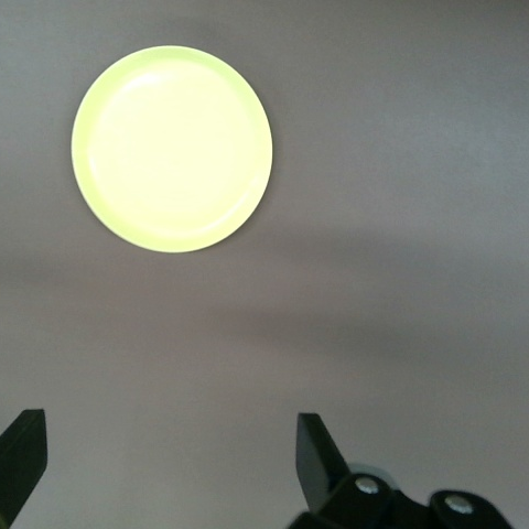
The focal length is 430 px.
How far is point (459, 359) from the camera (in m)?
0.462
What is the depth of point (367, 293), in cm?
44.5
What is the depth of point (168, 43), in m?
0.387
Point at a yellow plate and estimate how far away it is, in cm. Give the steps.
Position in the image: (173, 143)
Edge pixels: (171, 46), (171, 251)
Apparent size = 251 − 46 = 205 px
Actual size ≈ 18.7 cm
Distance from the camera = focal length × actual size / apparent size = 430 × 18.7 / 205 = 39.2 cm
